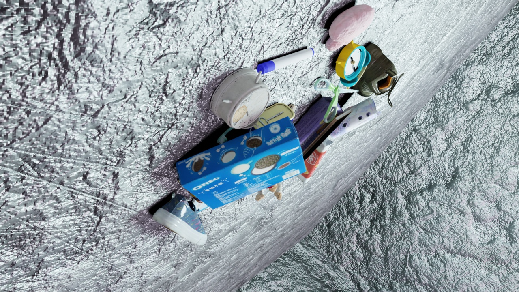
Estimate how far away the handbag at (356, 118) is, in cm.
114.6
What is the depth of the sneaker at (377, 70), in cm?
102.8
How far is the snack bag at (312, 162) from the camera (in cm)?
121.5
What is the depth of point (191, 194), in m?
0.807
